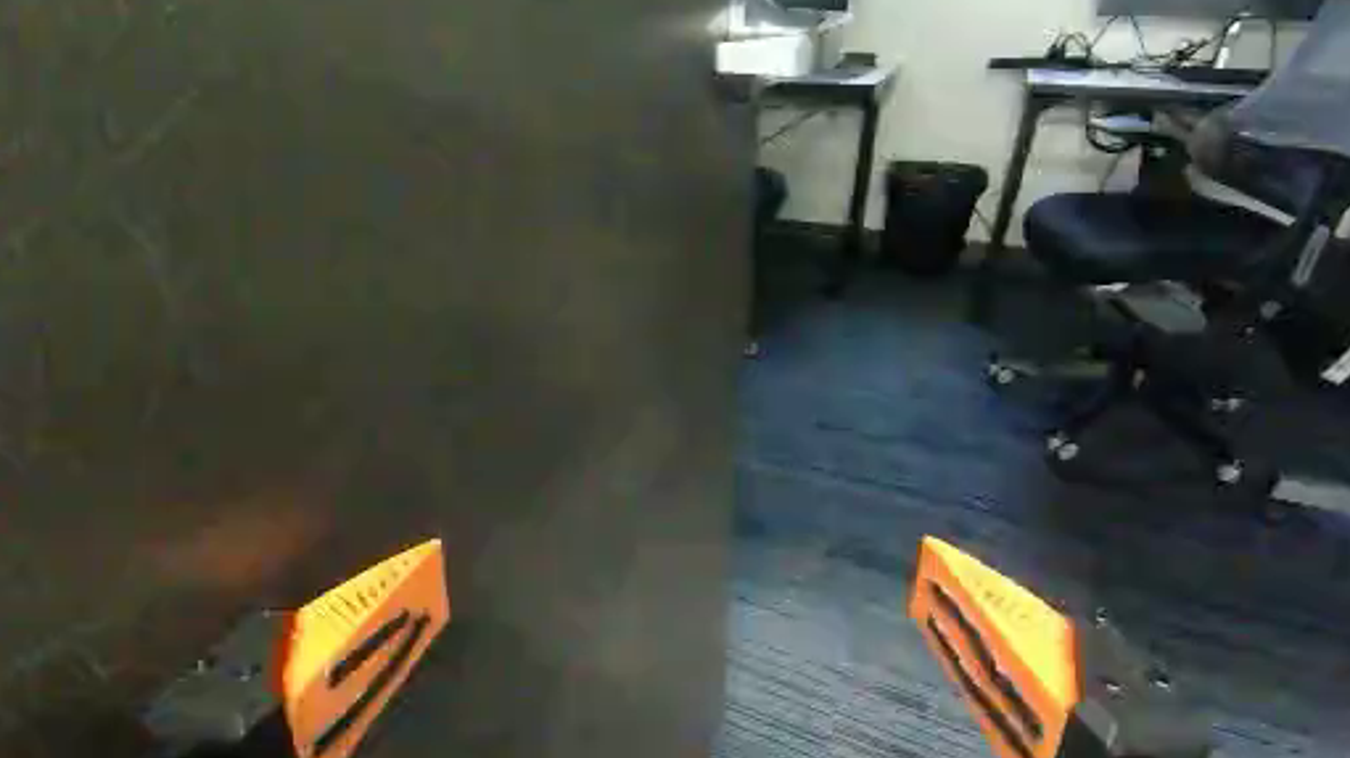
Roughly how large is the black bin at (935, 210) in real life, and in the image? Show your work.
Real size ≈ 42.2 cm
Endpoints: (930, 272), (939, 161)
Apparent size = √((939 − 930)² + (272 − 161)²) = 111 px
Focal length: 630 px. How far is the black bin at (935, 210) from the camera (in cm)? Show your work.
Distance from the camera = focal length × real size / apparent size = 630 × 42.2 / 111 = 239.5 cm
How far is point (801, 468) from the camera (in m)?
1.580
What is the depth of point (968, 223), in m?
2.483
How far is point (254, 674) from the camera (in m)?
0.121
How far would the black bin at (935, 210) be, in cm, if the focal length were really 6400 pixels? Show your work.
Distance from the camera = focal length × real size / apparent size = 6400 × 42.2 / 111 = 2433.2 cm
